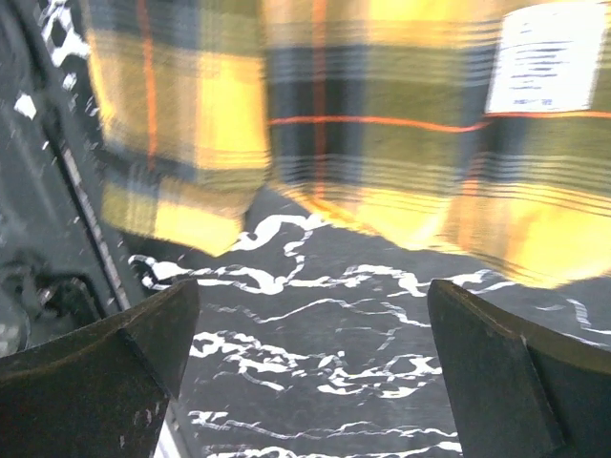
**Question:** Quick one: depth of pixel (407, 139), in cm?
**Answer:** 22.4 cm

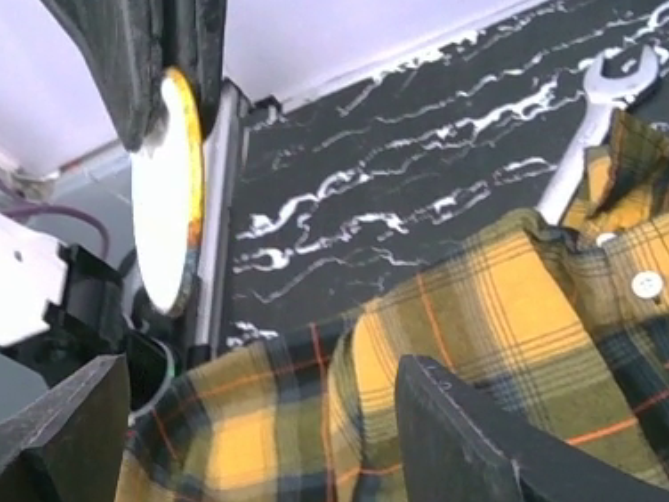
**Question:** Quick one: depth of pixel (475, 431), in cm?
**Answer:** 10.0 cm

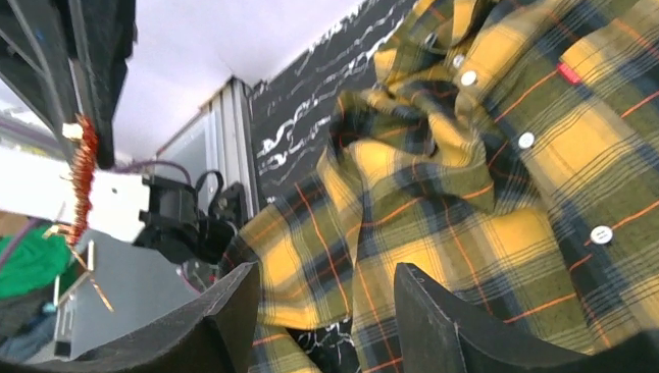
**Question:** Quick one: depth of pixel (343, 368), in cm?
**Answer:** 42.8 cm

